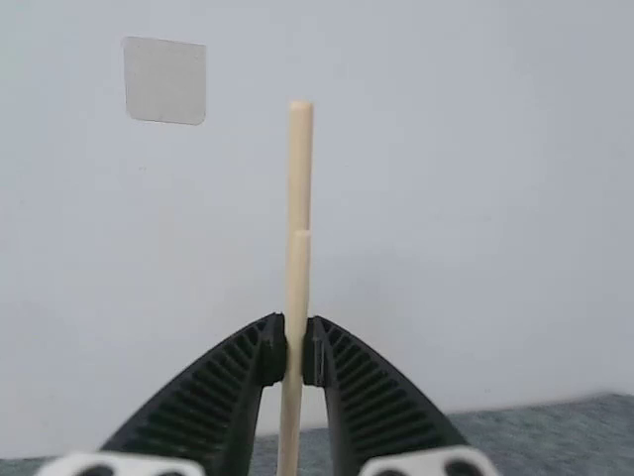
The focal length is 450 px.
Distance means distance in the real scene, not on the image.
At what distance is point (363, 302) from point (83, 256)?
25.0 cm

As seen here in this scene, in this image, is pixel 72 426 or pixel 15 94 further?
pixel 72 426

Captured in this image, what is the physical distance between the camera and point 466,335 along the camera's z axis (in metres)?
0.472

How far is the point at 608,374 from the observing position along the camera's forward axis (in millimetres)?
523

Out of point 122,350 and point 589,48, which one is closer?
point 589,48

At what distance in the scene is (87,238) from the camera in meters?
0.361

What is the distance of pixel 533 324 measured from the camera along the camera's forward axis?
0.478 meters

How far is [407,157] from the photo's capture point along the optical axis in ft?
1.227

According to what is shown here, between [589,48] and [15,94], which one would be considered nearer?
[15,94]

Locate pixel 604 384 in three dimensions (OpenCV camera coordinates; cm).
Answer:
(34.4, 17.7, 52.9)

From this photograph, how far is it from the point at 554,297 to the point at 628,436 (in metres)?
0.169

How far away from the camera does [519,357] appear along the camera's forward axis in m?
0.493

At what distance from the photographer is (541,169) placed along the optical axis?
0.403m

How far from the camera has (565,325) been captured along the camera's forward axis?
48.4 cm

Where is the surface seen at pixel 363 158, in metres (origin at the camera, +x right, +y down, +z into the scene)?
(0.042, -0.062, 0.369)

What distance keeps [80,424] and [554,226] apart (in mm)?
500

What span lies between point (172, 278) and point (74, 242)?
0.081 metres
